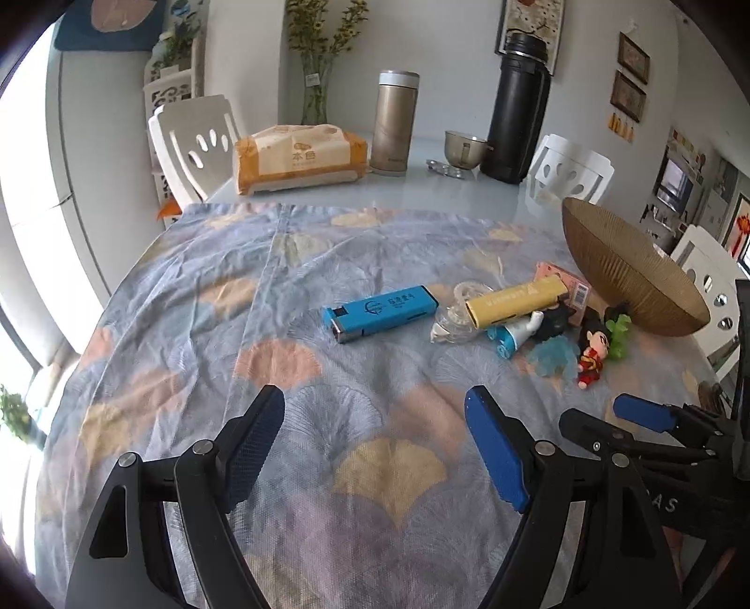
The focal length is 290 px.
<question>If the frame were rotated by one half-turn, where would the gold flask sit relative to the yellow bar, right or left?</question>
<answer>right</answer>
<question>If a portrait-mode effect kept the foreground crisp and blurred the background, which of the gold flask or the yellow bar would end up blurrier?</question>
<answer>the gold flask</answer>
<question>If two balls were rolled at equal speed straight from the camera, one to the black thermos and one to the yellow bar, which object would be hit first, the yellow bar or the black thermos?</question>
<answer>the yellow bar</answer>
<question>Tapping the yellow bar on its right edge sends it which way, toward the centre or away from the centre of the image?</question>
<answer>toward the centre</answer>
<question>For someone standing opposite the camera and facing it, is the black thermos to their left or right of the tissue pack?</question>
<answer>left</answer>
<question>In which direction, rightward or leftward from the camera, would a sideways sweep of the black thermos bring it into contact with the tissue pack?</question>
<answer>leftward</answer>
